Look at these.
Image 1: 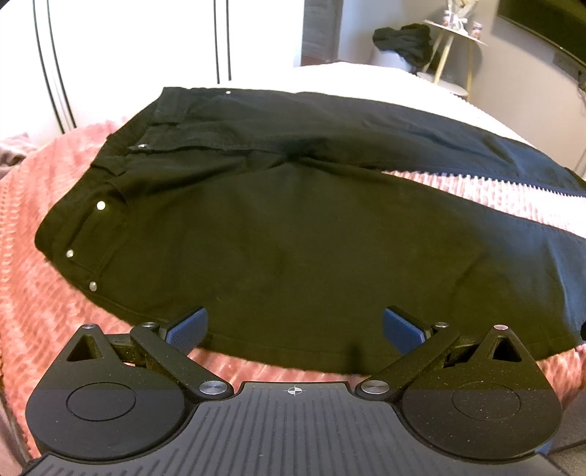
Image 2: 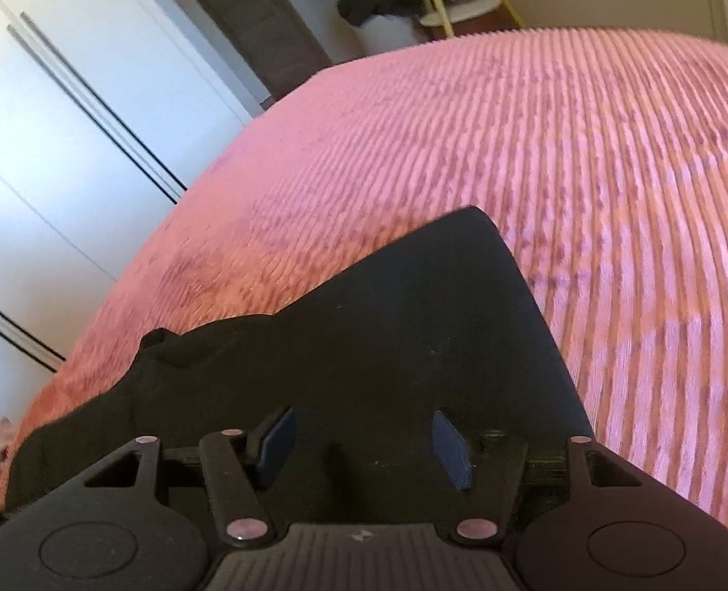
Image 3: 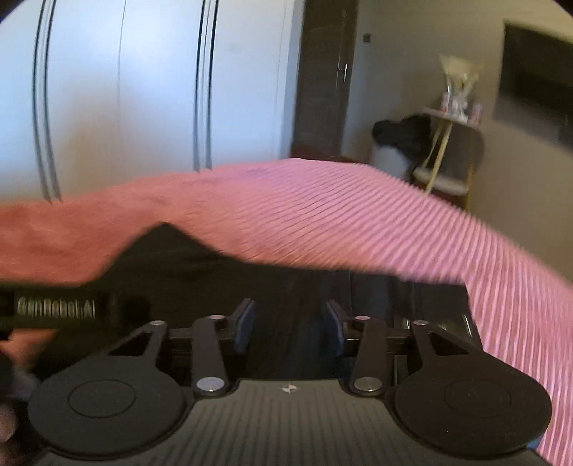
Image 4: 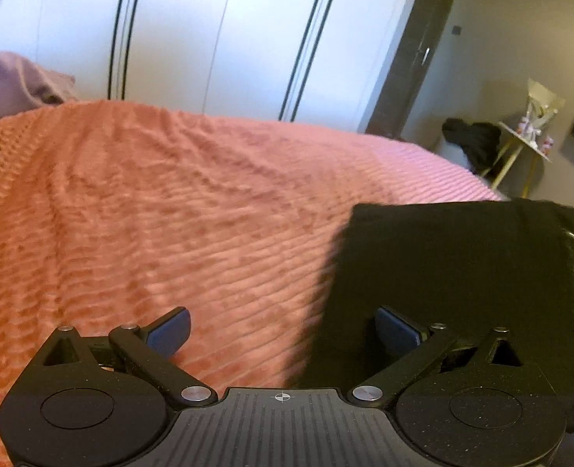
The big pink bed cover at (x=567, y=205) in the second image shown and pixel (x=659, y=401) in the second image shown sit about 134 millimeters from each other.
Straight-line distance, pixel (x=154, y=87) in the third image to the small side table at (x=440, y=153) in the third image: 1542 millimeters.
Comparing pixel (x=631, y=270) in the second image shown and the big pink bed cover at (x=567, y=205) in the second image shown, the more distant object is the big pink bed cover at (x=567, y=205) in the second image shown.
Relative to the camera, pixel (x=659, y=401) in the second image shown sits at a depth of 131 millimeters.
